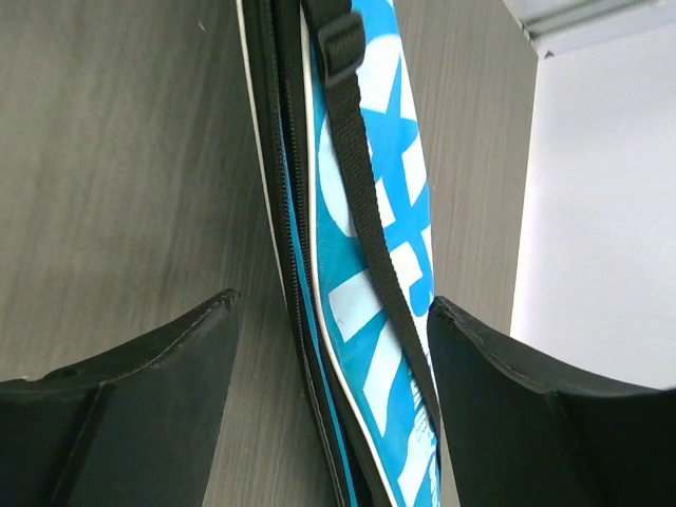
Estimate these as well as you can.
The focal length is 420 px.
The fingertips would come level with the bag @ (345, 187) after a forward move of 5 centimeters.
The depth at the black webbing strap is 13 centimeters.
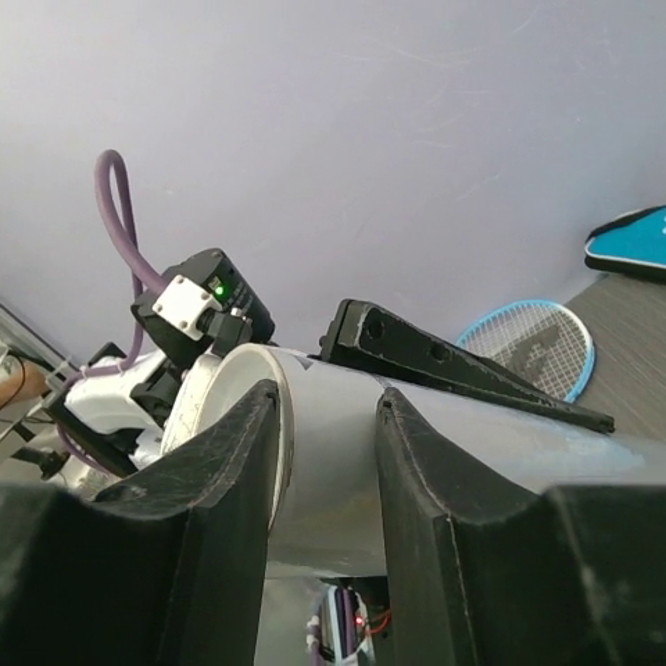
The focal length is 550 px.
The depth at the white tube @ (326, 533) is 14 centimeters.
